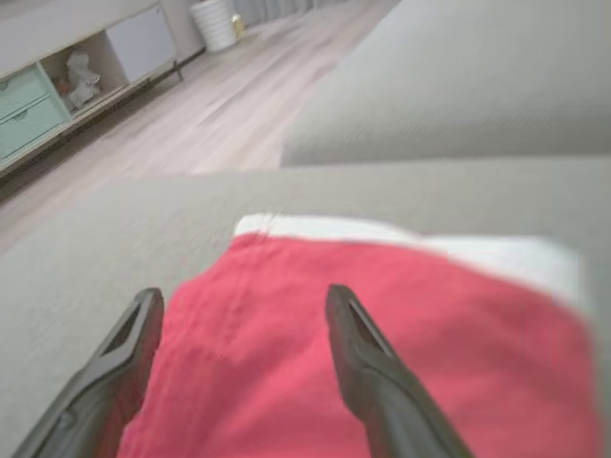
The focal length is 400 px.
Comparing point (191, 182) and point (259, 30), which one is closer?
point (191, 182)

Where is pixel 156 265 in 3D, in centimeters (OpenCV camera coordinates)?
(-11.7, 2.8, 30.3)

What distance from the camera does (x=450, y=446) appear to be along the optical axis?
64mm

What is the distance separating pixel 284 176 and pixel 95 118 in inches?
106.31

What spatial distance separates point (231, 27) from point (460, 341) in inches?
142.00

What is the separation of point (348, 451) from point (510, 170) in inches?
9.80

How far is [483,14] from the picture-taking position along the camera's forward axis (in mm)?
640

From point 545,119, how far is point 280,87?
1689mm

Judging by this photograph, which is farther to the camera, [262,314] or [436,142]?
[436,142]

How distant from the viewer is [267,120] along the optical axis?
5.444ft

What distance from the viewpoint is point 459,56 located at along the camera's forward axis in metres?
0.55

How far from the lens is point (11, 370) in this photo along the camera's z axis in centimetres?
24.6

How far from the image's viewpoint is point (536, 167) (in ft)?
1.00

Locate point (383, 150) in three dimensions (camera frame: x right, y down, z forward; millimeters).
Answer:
(90, -93, 511)

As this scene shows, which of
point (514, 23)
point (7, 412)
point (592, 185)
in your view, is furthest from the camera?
point (514, 23)

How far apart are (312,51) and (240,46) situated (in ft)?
3.53

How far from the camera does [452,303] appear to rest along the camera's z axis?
137 mm

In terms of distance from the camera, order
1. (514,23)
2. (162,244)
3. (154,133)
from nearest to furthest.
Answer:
(162,244)
(514,23)
(154,133)

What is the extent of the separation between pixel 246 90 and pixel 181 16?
1.55 metres

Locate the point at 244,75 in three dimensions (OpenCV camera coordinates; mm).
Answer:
(-362, -889, 2404)

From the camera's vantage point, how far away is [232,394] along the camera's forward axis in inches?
5.59

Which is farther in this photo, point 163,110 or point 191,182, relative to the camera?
point 163,110

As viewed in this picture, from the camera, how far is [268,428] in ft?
0.44
